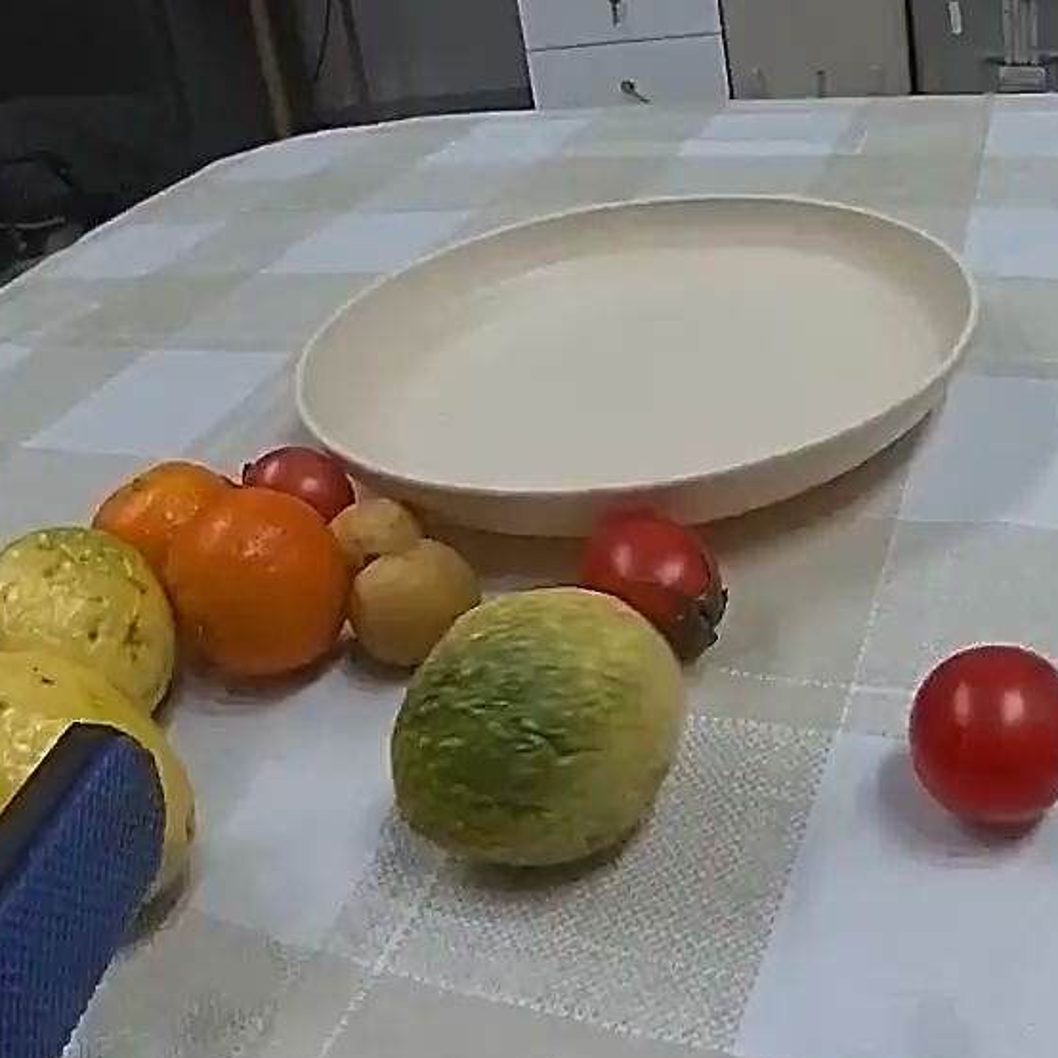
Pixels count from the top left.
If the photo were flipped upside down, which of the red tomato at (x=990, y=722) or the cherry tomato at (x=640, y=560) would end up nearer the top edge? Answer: the red tomato
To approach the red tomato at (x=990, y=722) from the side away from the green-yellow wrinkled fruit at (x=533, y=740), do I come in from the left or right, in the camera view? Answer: right
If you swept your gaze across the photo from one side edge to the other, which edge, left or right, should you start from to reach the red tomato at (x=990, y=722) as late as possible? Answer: left
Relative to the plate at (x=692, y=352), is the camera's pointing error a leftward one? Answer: yes
